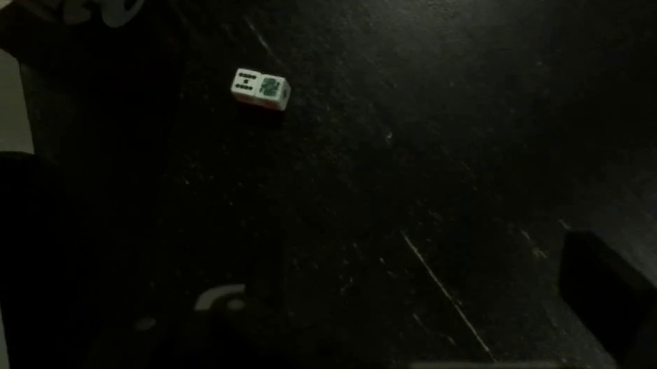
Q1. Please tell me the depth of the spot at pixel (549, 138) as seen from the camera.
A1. 290 millimetres

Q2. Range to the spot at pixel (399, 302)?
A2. 281 millimetres

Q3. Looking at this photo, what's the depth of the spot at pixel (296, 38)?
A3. 336 millimetres

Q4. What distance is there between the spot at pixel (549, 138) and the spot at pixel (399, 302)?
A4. 124 millimetres

